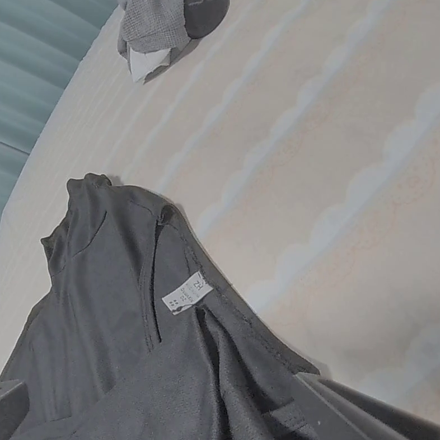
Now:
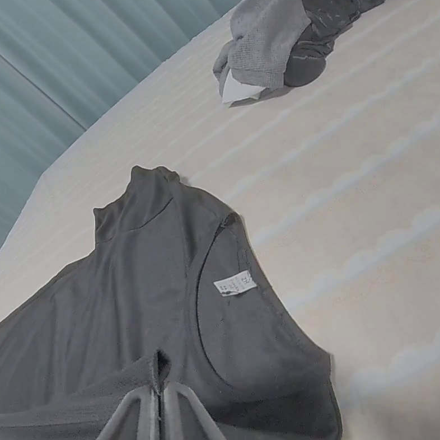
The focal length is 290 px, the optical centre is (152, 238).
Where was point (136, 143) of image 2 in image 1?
[70, 152]
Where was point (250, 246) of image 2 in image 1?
[196, 239]
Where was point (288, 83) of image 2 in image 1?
[193, 35]
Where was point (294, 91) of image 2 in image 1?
[203, 41]
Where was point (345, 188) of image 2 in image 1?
[286, 133]
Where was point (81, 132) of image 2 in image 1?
[25, 157]
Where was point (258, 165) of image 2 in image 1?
[184, 138]
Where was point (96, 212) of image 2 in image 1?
[44, 242]
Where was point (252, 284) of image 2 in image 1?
[207, 288]
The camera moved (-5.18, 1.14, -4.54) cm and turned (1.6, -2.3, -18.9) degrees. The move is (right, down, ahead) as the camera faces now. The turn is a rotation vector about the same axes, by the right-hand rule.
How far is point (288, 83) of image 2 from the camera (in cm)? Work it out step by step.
Match in image 1: (193, 35)
Lens distortion: too large to triangulate
Depth by eye ≈ 35.5 cm
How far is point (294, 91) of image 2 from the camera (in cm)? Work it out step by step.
Match in image 1: (203, 41)
Lens distortion: too large to triangulate
Depth by eye ≈ 34.9 cm
